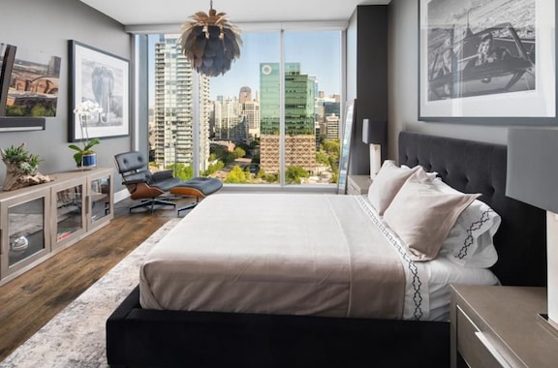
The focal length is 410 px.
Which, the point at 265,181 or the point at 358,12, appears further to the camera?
the point at 265,181

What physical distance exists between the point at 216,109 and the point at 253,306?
5.04m

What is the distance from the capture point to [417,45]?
3.82 metres

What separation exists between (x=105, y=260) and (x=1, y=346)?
139 centimetres

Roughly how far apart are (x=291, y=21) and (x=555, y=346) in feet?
18.4

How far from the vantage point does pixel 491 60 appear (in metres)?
2.40

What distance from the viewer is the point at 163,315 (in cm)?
187

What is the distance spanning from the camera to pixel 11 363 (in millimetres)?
2020

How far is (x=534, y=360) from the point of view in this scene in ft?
3.70

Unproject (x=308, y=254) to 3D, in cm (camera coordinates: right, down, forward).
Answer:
(14, 34, 197)

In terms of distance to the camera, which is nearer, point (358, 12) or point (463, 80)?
point (463, 80)

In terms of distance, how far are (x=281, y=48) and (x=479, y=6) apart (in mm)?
4049

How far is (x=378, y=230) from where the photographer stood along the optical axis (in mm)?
2456

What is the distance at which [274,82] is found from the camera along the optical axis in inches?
252

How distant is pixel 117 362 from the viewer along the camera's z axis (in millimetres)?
1889

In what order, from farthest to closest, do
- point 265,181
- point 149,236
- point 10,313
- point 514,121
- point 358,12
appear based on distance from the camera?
point 265,181 → point 358,12 → point 149,236 → point 10,313 → point 514,121

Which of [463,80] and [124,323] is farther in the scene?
[463,80]

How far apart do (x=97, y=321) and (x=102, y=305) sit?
0.22m

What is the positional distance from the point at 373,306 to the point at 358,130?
3738 mm

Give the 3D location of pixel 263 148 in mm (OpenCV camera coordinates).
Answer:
(-239, -561, 6470)

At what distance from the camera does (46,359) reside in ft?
6.71

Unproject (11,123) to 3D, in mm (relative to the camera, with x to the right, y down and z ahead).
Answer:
(-2338, -528, 3554)

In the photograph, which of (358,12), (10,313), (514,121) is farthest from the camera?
(358,12)
